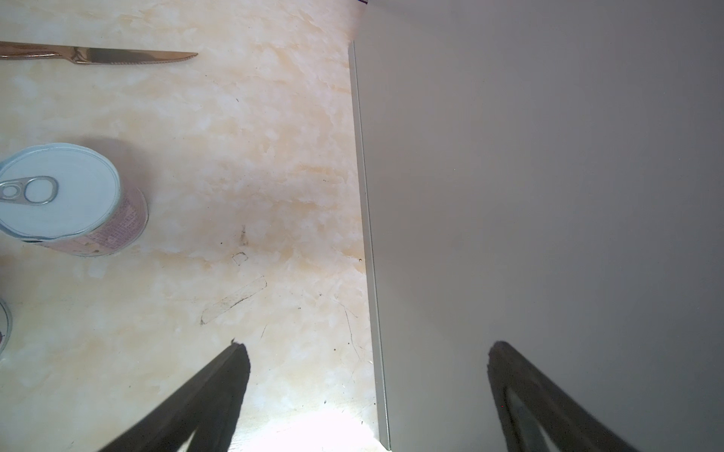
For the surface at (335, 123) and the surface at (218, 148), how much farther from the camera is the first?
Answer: 3.1 in
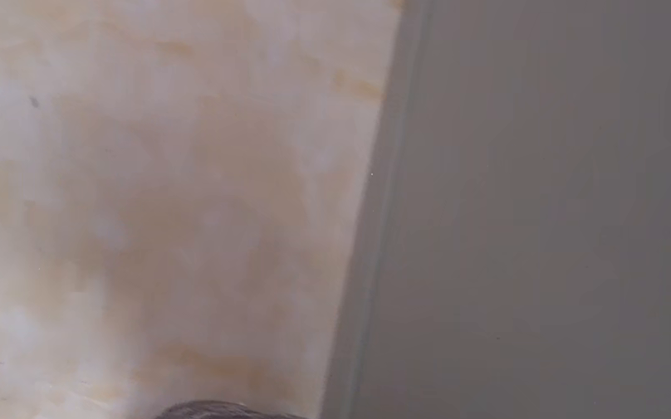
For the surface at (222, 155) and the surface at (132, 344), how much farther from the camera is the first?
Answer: 1.5 in
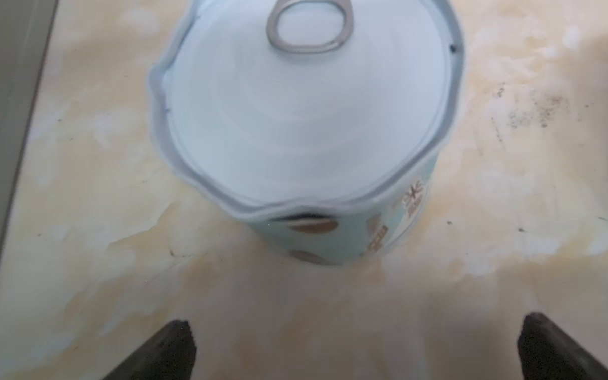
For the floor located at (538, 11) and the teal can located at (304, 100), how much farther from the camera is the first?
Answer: 2.3 in
